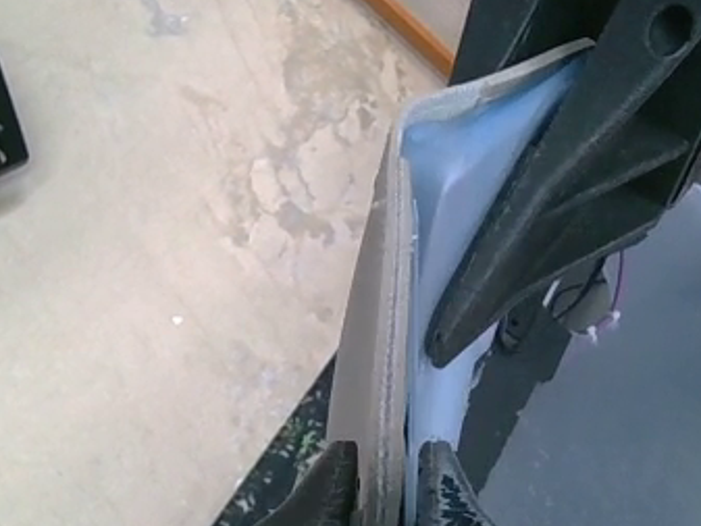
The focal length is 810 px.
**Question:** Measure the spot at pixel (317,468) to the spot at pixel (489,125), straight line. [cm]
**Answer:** roughly 7 centimeters

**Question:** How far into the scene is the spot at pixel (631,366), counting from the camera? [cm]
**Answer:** roughly 72 centimeters

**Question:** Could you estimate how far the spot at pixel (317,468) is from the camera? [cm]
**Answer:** roughly 13 centimeters

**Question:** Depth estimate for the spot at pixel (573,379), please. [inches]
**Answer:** roughly 27 inches

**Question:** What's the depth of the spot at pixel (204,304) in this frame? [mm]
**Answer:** roughly 551 millimeters

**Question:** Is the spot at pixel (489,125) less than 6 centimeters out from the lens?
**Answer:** no

